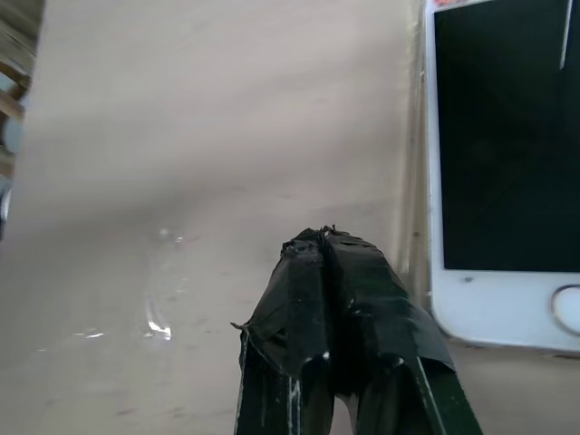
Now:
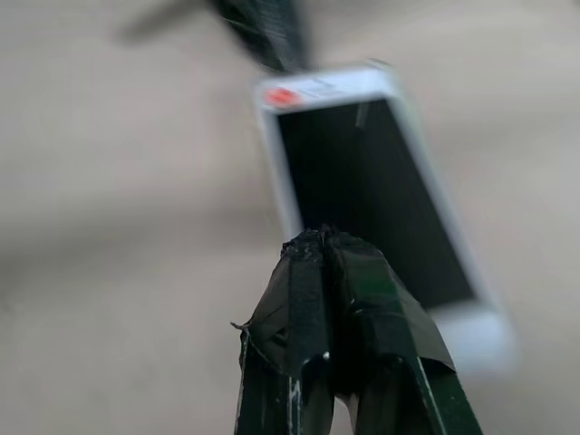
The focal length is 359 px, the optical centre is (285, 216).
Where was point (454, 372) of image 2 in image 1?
on the gripper
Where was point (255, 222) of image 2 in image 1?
[411, 145]
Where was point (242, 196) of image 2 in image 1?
[393, 118]
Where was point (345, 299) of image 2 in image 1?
on the gripper
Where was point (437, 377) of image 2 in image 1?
on the gripper
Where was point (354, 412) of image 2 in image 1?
on the gripper
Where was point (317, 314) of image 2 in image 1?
on the gripper
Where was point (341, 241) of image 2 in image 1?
on the gripper
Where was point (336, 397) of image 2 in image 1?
on the gripper
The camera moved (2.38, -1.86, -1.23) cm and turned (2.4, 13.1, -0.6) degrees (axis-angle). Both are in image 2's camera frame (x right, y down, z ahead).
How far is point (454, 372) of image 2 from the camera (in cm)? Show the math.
In image 1: it moves with the camera, so can't triangulate
Depth by eye ≈ 5.8 cm
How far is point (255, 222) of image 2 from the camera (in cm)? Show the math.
In image 1: (411, 145)
Lens distortion: small
With the camera's turn undone = (411, 145) rotated by (-2.4, -13.1, 0.6) degrees = (324, 165)
Disparity in x = 324 − 255 = 69 px
Pixels from centre = 324 − 285 = 39 px
Depth = (focal length × move right − pixels from centre × move ahead) / disparity = (359 × 2.38 − 39 × (-1.23)) / 69 = (854.42 − (-47.97)) / 69 = 902.39 / 69 = 13.1 cm
